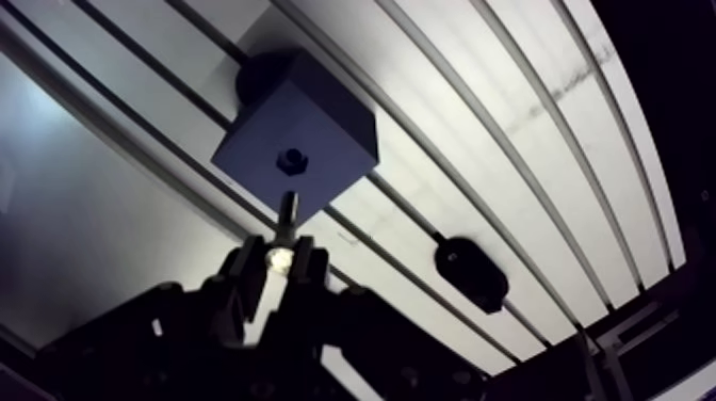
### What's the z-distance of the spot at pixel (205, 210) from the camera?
0.346 m

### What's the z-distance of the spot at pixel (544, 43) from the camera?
0.258 m

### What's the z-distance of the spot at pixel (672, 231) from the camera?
0.369 m

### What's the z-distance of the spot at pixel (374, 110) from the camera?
0.295 m

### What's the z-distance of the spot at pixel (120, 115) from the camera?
0.295 m

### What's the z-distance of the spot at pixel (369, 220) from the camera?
0.358 m

